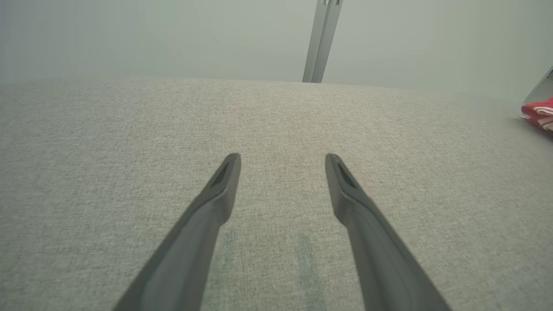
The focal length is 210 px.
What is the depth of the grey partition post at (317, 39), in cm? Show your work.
Actual span ≈ 6.2 cm
Edges: (310, 38), (331, 42)
Span in the image = √((331 − 310)² + (42 − 38)²) = 21 px
Distance from the camera = focal length × actual span ÷ span in the image = 210 × 6.2 ÷ 21 = 62.0 cm
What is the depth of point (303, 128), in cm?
23.2
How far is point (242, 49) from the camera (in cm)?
58.5
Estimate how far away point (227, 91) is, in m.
0.281
